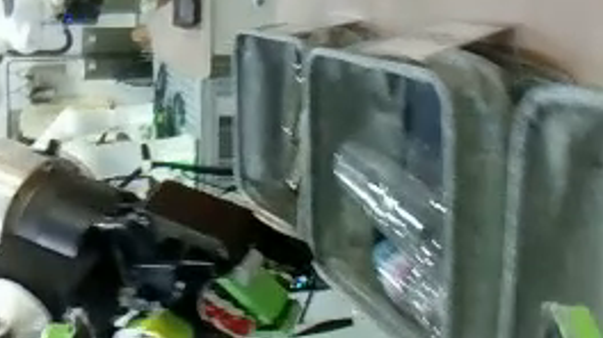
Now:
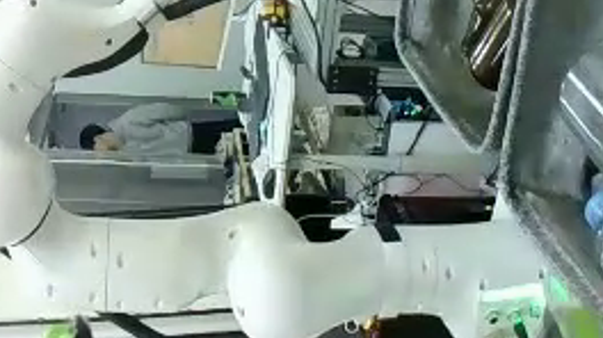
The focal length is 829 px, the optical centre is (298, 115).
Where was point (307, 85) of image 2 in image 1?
hidden
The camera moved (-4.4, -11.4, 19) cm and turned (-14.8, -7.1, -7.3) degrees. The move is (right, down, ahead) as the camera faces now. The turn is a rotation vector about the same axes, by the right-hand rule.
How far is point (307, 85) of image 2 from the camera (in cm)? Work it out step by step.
In image 1: hidden, so can't triangulate
Depth ~ 250.3 cm
